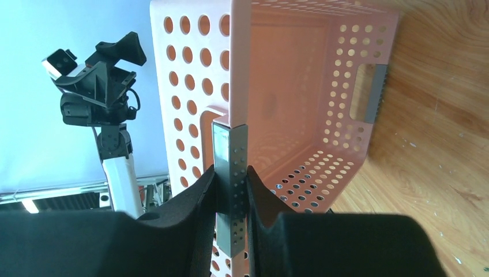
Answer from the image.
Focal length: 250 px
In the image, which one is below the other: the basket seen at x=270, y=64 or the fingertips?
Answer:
The fingertips
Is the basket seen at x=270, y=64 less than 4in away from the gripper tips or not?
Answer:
No
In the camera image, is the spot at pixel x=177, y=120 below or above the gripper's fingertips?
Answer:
Above
